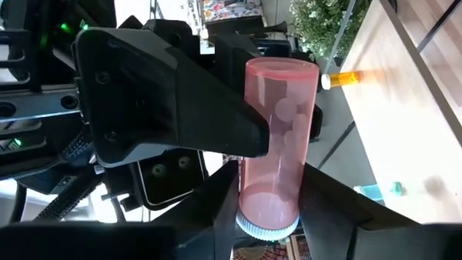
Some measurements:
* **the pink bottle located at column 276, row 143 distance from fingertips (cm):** 2.6
